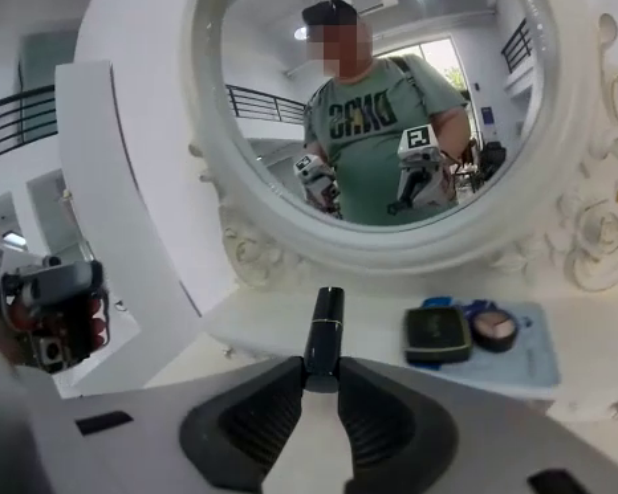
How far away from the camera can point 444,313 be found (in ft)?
0.60

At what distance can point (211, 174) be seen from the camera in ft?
1.10

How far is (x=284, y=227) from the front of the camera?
0.30 m

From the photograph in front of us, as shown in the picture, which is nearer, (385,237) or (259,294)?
(385,237)

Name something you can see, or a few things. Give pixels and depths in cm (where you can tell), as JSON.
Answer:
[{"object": "ornate white oval mirror", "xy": [394, 101]}, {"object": "black lipstick tube", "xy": [324, 321]}, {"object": "black compact", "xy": [438, 334], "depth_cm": 16.3}, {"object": "small round powder pot", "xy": [496, 326], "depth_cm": 14.2}, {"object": "mat", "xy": [543, 350]}]

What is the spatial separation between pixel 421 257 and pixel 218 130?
0.36m

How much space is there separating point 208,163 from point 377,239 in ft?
1.01

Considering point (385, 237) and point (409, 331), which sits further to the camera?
point (385, 237)

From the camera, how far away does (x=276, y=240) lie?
1.109 ft

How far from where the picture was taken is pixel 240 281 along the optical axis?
0.43 meters

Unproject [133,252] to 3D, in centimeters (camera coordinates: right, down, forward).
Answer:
(-67.7, 0.8, 63.6)

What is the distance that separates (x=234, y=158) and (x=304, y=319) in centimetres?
28.4

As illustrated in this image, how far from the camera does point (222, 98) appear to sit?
30.3cm

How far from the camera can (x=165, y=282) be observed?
725 millimetres

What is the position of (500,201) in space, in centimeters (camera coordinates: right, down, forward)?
(18.4, -4.8, 14.6)

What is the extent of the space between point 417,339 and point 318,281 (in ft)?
0.60

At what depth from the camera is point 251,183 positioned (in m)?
0.31

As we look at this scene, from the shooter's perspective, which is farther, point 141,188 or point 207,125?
point 141,188
